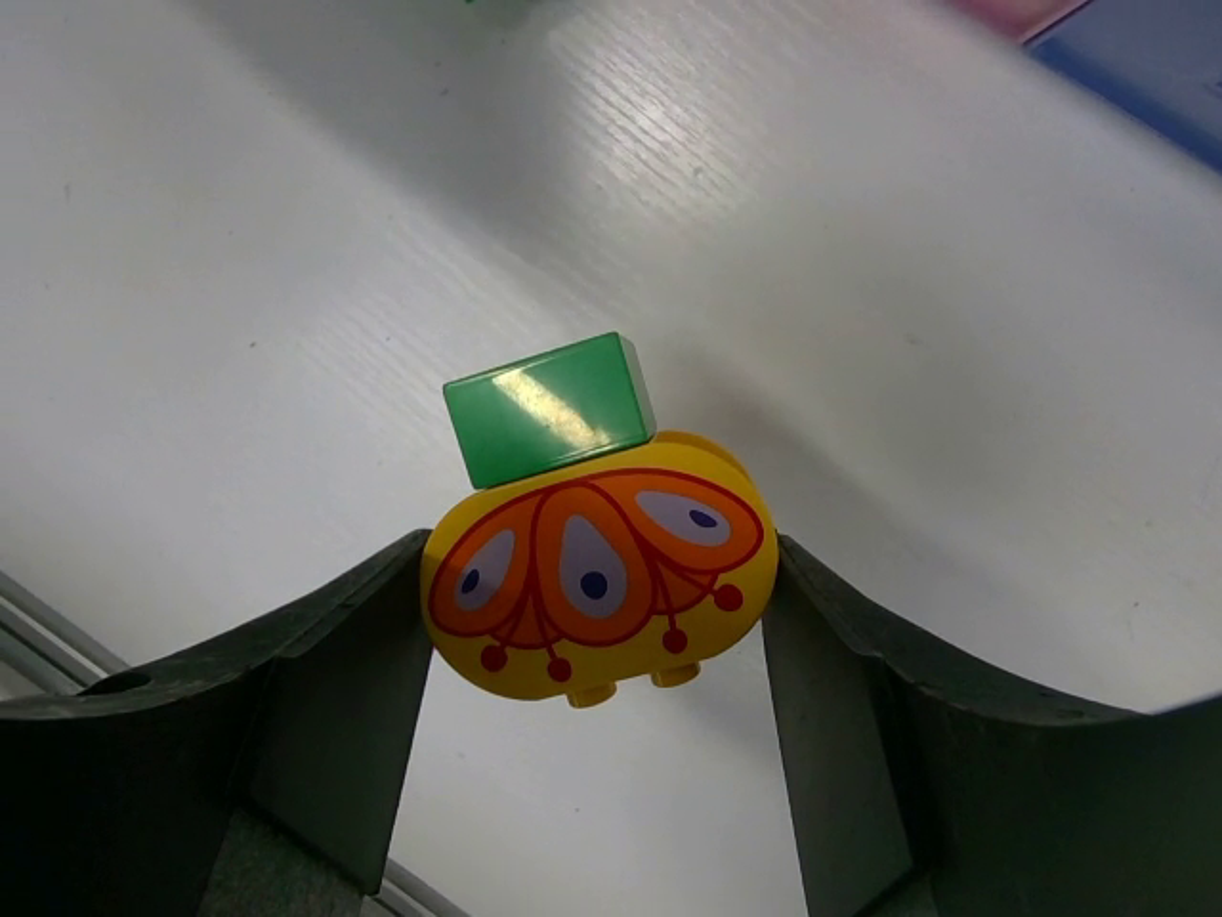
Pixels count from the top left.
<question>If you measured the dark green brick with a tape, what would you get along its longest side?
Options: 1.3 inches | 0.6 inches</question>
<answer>1.3 inches</answer>
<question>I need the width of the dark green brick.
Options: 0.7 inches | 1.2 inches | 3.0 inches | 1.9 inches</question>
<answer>0.7 inches</answer>
